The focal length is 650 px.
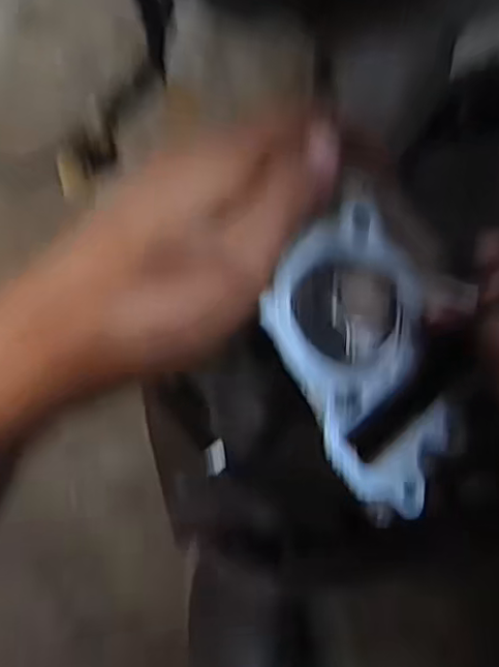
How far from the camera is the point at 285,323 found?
0.237 m

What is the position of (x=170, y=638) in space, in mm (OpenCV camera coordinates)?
(-72, 299, 642)

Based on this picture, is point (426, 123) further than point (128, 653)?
No

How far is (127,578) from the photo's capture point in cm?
67.2

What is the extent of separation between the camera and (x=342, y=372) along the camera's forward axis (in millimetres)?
240

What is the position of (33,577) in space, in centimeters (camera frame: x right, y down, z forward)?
(-21.6, 25.6, 71.2)

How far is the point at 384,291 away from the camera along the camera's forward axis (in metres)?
0.256

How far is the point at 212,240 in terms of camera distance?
0.210 m

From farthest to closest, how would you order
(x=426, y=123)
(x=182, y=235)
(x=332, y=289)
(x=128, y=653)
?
1. (x=128, y=653)
2. (x=426, y=123)
3. (x=332, y=289)
4. (x=182, y=235)

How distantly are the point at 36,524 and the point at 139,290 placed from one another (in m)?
0.584

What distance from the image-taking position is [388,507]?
0.234 metres

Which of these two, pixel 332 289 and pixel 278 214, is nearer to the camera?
pixel 278 214

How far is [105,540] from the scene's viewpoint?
0.686m

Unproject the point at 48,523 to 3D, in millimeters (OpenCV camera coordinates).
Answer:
(-201, 199, 711)

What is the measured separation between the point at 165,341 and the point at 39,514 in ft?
1.874

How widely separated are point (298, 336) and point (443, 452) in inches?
3.02

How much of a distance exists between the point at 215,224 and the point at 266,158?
3.2 cm

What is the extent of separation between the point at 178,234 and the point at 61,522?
57.2 cm

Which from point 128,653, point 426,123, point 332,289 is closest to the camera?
point 332,289

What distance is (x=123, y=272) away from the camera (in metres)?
0.205

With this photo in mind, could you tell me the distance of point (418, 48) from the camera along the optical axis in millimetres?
299

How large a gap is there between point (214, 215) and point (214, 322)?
33 millimetres
